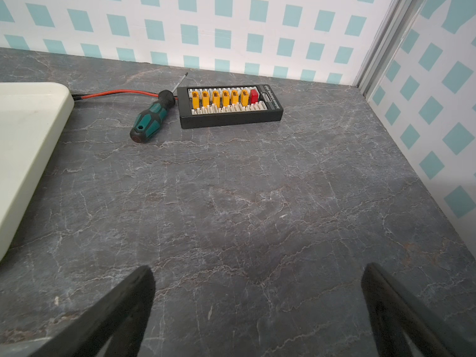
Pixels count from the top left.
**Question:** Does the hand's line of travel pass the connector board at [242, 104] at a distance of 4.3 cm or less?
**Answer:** yes

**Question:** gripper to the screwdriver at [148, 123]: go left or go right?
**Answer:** left

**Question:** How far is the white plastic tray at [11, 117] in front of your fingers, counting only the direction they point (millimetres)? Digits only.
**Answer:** 180

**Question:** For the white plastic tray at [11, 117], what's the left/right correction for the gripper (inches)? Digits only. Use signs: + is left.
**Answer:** 11

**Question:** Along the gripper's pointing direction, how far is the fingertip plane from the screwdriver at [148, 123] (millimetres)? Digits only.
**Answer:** 176

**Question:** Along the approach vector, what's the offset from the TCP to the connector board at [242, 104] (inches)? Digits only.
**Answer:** 10

